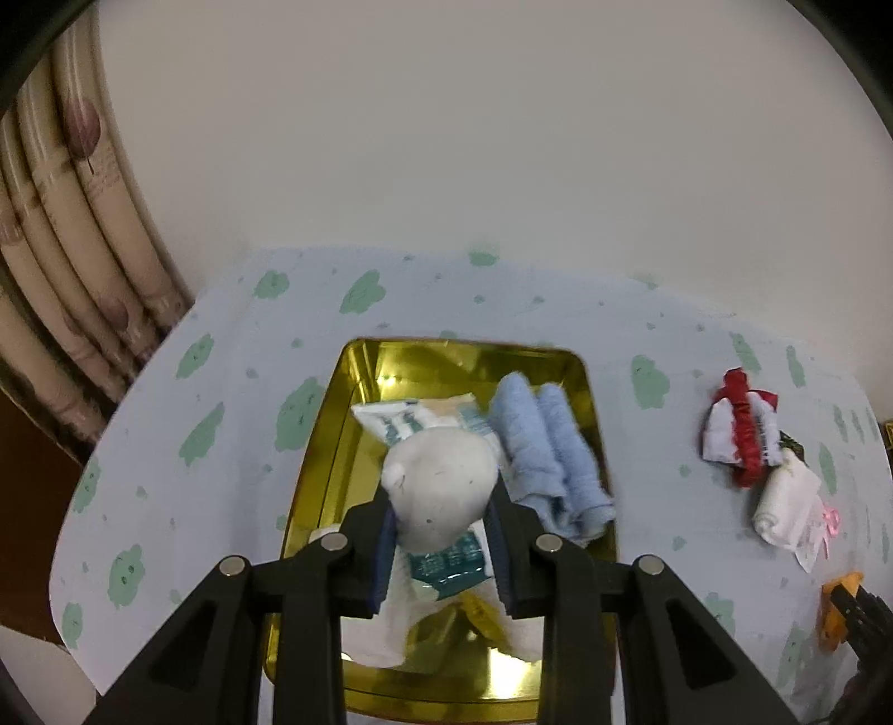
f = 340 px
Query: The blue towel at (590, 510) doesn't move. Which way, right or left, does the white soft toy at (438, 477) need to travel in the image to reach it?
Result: right
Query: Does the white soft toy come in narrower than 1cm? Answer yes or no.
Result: no
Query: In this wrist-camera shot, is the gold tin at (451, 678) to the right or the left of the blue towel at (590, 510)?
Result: left
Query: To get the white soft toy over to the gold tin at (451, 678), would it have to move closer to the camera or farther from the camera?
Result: farther
